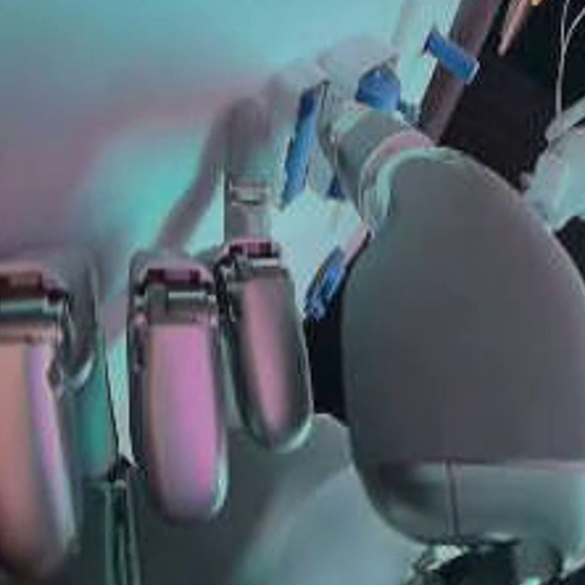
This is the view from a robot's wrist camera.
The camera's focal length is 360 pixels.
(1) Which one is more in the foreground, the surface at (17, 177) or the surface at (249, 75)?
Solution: the surface at (17, 177)
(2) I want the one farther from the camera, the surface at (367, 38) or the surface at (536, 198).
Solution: the surface at (536, 198)
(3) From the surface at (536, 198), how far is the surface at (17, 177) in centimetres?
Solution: 43.5 cm
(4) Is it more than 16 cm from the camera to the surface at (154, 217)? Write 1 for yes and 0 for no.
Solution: 0
